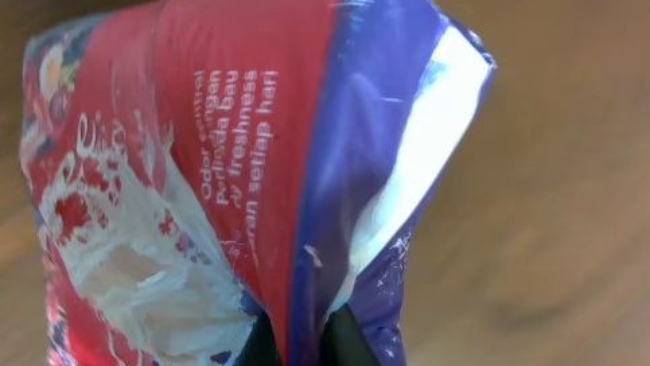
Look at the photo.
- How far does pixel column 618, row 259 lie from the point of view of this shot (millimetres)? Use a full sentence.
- Pixel column 618, row 259 has a depth from the camera of 266 millimetres.
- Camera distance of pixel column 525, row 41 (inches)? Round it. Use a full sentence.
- Pixel column 525, row 41 appears at a camera distance of 10 inches.
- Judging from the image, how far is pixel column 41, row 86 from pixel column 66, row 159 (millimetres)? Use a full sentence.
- The segment joining pixel column 41, row 86 and pixel column 66, row 159 has a length of 28 millimetres.
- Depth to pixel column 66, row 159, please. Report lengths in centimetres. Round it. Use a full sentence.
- The camera is separated from pixel column 66, row 159 by 13 centimetres.
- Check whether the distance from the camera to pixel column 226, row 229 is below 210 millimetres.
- Yep.
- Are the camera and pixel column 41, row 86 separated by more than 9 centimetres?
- Yep.
